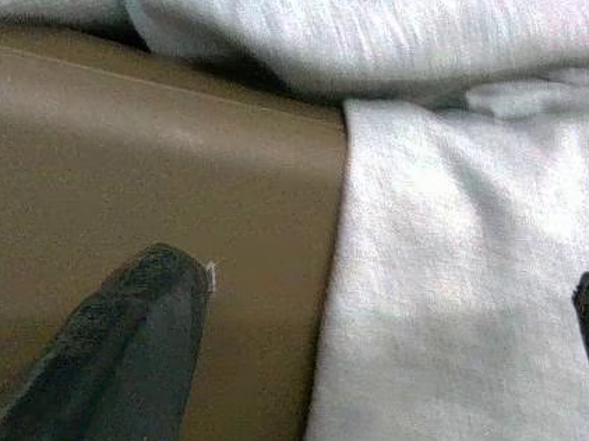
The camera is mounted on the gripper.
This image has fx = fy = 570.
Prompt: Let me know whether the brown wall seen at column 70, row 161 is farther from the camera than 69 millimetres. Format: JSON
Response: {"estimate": true}

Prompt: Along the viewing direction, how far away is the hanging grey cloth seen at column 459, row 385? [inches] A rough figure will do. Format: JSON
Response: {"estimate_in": 6}

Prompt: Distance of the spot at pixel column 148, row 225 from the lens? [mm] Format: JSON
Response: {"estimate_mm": 133}

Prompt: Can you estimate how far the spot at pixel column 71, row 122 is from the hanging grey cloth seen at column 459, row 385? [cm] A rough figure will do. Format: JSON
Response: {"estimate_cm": 11}

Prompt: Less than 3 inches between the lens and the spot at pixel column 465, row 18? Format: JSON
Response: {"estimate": false}

